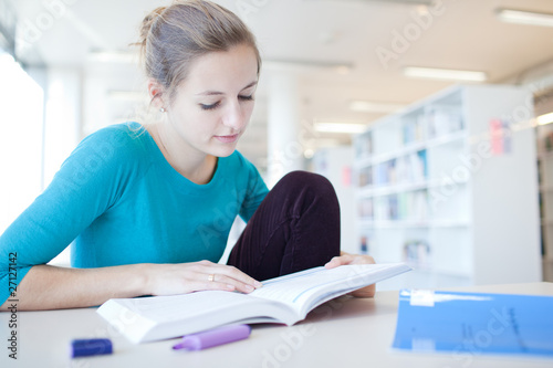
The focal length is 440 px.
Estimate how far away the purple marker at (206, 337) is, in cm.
52.1
